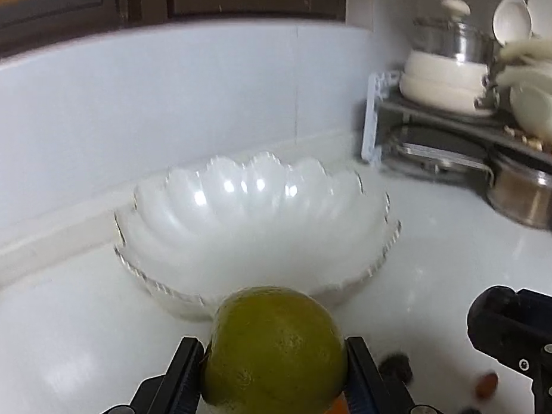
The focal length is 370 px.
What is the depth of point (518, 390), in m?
0.249
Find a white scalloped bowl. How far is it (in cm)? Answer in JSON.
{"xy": [223, 227], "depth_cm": 44.4}
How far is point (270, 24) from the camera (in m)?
0.449
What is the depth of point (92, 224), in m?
0.415
